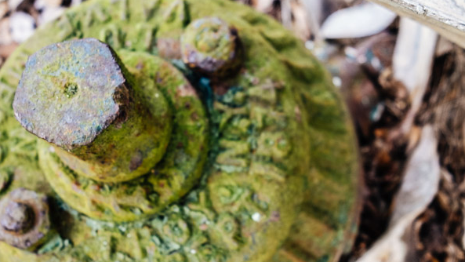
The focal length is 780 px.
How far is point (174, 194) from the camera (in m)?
0.352
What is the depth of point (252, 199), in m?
0.362
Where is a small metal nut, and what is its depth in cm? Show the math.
Position in the image: (22, 218)
Edge pixels: (7, 242), (37, 193)
Size in the image = √((37 - 7)² + (242 - 193)²) = 57 px
Physical size ≈ 2.6 cm
Depth = focal length · physical size / size in the image = 780 · 2.6 / 57 = 35.6 cm
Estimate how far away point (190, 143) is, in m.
0.352
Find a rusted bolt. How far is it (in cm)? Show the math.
Position in the image: (91, 110)
Edge pixels: (30, 59), (155, 162)
Size in the image = √((155 - 30)² + (162 - 59)²) = 162 px
Physical size ≈ 6.3 cm
Depth = focal length · physical size / size in the image = 780 · 6.3 / 162 = 30.3 cm
